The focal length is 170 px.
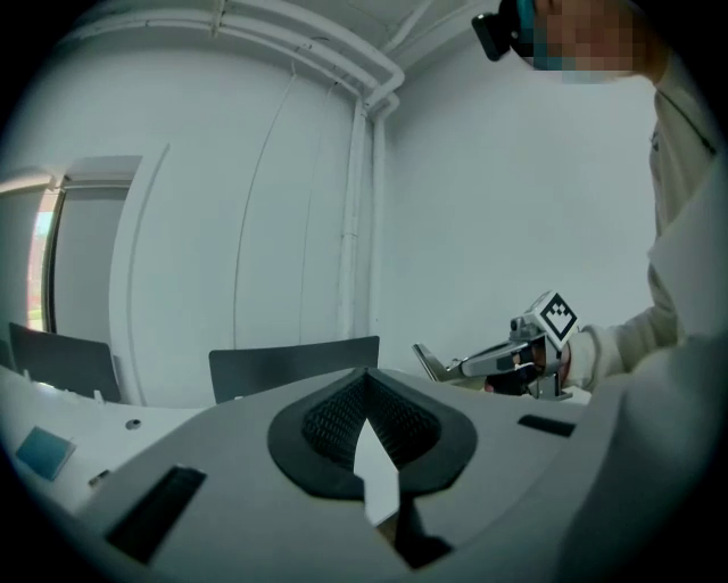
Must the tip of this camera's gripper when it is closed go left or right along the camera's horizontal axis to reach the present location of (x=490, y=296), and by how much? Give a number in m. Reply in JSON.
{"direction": "right", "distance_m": 0.665}

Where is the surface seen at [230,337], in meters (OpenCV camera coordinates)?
(-0.571, 0.205, 0.604)

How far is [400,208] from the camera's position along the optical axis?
1195 mm

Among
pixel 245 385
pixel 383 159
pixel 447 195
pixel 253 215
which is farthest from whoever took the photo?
pixel 383 159

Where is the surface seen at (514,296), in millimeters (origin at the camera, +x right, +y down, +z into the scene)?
(769, 38, 721)

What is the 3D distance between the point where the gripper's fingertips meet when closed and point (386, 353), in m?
1.116

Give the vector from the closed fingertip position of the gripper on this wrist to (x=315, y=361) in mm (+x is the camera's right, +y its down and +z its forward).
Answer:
(-233, 275, 621)

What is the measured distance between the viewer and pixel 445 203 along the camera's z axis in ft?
3.229

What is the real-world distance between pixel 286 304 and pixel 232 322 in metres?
0.251

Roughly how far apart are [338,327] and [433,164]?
129.1cm

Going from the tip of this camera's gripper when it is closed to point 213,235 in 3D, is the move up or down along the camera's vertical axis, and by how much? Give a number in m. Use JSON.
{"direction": "up", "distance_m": 0.279}

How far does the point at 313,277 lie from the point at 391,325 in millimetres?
634

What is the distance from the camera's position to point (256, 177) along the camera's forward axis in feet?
2.150

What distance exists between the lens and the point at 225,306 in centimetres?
59.8

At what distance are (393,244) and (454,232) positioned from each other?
1.401ft

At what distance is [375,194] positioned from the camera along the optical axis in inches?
41.83

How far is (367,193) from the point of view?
3.573 feet

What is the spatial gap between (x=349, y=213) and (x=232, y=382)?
96.4 cm

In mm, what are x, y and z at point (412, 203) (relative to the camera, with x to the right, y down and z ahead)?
(339, -621, 1140)

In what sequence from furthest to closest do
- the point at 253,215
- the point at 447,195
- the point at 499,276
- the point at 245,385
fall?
the point at 447,195, the point at 499,276, the point at 253,215, the point at 245,385

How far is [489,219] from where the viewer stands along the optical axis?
0.815 metres

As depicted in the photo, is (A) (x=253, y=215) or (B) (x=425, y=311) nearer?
(A) (x=253, y=215)

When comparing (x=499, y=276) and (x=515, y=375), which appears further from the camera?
(x=499, y=276)

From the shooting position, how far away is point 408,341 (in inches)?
42.75

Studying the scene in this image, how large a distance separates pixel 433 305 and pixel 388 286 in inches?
12.97

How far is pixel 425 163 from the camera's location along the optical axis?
3.524 ft

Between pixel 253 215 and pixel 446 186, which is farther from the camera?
pixel 446 186
